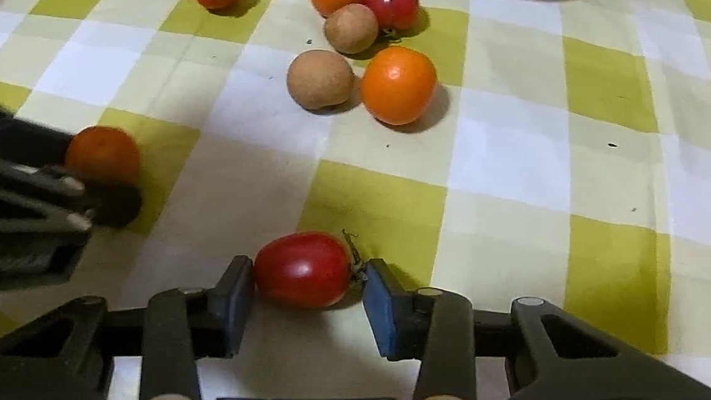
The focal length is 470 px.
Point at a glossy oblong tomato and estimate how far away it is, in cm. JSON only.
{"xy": [303, 269], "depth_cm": 13.3}
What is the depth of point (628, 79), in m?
0.207
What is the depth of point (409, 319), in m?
0.096
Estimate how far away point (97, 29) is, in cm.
24.8
